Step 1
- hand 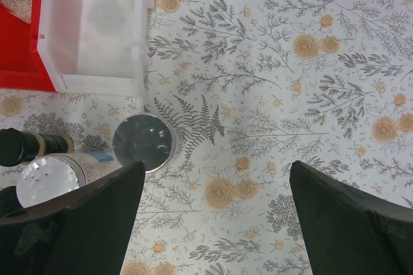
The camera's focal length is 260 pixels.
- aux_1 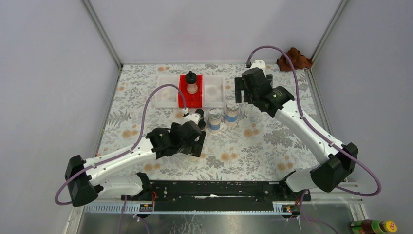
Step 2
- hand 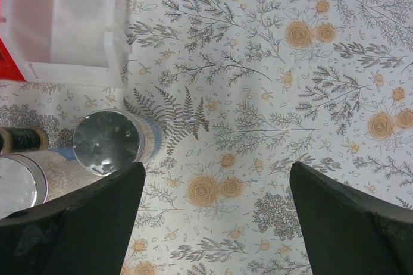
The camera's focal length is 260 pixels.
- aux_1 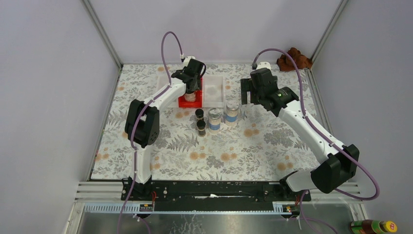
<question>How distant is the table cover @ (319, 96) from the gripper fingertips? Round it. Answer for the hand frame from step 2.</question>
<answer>Roughly 28 centimeters.</answer>
